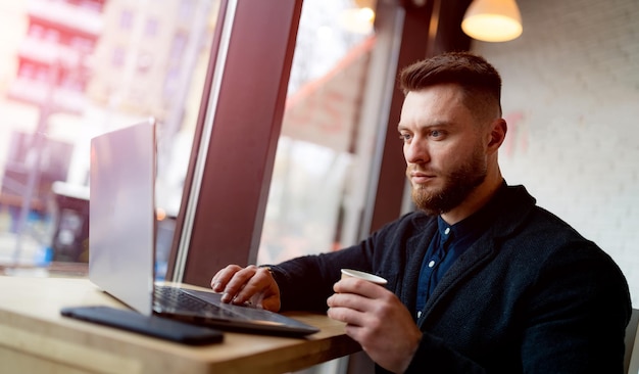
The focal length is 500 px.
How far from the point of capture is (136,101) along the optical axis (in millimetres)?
1864

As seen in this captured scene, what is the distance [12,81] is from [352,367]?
2.10 metres

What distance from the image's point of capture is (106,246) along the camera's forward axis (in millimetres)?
971

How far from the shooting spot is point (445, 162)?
1465 millimetres

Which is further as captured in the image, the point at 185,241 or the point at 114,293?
the point at 185,241

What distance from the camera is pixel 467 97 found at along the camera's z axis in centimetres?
149

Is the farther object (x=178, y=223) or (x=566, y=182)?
(x=566, y=182)

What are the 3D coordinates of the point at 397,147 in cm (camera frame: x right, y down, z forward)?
(47, -24, 301)

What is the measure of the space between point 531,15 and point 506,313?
8.22 ft

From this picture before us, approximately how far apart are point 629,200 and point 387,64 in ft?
5.10

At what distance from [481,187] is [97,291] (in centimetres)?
108

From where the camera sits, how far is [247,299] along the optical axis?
47.0 inches

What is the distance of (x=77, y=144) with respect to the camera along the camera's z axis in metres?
1.67

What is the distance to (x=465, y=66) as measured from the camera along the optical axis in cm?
151

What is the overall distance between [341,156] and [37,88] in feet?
6.39

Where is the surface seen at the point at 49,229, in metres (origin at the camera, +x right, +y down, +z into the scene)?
(-0.88, 0.14, 1.63)

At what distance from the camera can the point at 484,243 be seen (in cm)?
131

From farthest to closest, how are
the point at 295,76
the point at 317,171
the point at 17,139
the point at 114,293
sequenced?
the point at 317,171 > the point at 295,76 > the point at 17,139 > the point at 114,293

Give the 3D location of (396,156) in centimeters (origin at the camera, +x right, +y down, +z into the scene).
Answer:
(46, -18, 302)

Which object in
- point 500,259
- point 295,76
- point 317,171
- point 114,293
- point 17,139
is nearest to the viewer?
point 114,293

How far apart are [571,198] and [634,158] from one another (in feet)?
1.18

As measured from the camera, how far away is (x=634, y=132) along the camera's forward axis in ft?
7.93

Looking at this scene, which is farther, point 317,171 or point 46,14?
point 317,171
